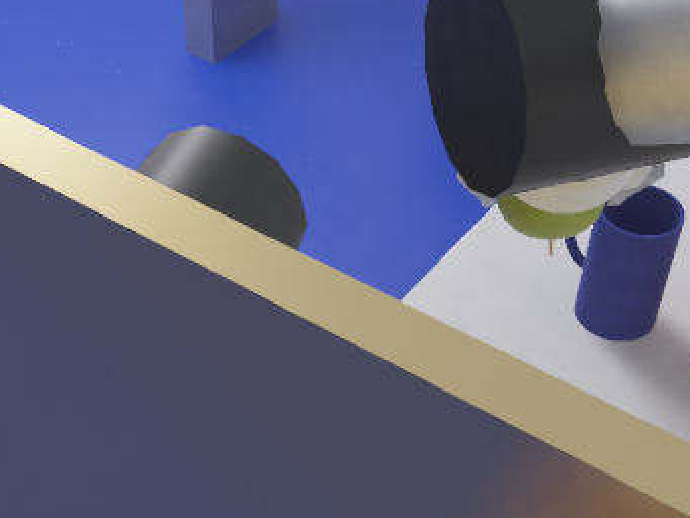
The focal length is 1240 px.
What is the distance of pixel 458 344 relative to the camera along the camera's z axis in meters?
0.31

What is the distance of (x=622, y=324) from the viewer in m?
1.03

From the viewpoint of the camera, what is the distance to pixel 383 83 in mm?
2874

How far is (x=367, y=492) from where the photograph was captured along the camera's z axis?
34.2 centimetres

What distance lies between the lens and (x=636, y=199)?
1028 millimetres

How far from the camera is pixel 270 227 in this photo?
614 mm

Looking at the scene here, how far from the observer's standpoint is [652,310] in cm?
103.1

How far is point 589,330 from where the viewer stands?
1.05 metres

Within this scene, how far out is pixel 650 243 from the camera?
0.97 m
